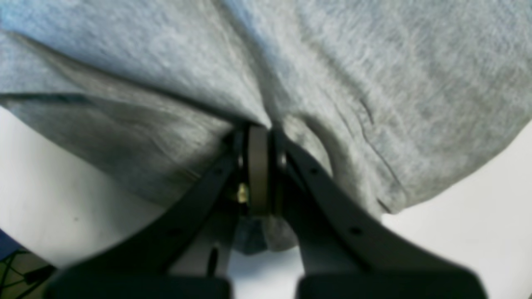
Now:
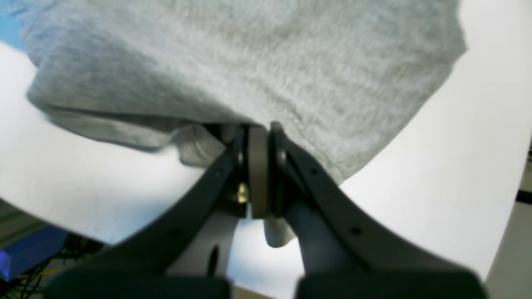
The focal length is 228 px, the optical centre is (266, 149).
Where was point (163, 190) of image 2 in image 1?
hidden
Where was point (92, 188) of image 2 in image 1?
[71, 232]
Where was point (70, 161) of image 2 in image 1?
[43, 192]
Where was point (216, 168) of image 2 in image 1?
on the gripper
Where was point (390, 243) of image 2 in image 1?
on the gripper
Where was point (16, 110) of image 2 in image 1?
out of view
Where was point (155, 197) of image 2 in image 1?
hidden
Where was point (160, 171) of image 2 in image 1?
hidden
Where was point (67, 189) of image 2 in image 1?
[35, 228]
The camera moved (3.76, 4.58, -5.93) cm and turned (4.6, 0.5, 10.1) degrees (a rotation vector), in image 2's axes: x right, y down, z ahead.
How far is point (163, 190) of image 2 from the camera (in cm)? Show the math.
Same point in image 1: hidden, so can't triangulate
Depth by eye ≈ 19.4 cm
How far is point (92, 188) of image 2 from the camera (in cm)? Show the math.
Same point in image 1: (71, 232)
Lens distortion: small
Corrected for the turn = (71, 232) rotated by (-4.6, -0.5, -10.1) degrees = (80, 289)
Disparity in y = 289 − 188 = 101 px
Pixels from centre = 289 − 149 = 140 px
Depth = (focal length × move down − pixels from centre × move ahead) / disparity = (228 × 4.58 − 140 × (-5.93)) / 101 = (1044.24 − (-830.2)) / 101 = 1874.44 / 101 = 18.6 cm
